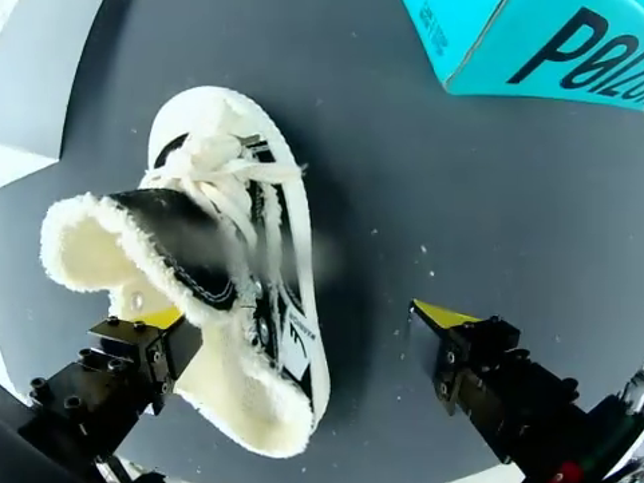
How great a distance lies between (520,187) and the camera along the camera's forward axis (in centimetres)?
18.5

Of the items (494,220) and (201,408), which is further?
(494,220)

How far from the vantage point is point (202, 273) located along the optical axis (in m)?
0.089

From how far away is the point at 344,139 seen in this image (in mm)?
192

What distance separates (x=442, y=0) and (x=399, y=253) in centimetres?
18.3

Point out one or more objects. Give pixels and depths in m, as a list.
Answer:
- shoe [220, 252]: 0.108 m

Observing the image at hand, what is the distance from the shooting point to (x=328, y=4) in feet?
0.617

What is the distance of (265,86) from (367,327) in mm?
198

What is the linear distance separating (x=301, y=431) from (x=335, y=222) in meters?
0.144

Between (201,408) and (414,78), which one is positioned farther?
(414,78)

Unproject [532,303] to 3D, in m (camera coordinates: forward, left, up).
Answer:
(0.187, -0.177, -0.058)

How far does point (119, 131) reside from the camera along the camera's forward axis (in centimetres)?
20.4

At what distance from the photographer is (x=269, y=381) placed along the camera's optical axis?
0.113 metres

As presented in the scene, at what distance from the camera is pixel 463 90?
17.7 centimetres

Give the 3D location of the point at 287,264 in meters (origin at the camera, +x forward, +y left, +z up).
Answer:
(0.156, 0.019, -0.013)

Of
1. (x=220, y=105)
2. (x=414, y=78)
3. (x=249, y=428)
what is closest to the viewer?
(x=220, y=105)

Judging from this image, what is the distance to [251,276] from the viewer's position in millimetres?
120

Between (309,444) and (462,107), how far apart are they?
30.8 centimetres
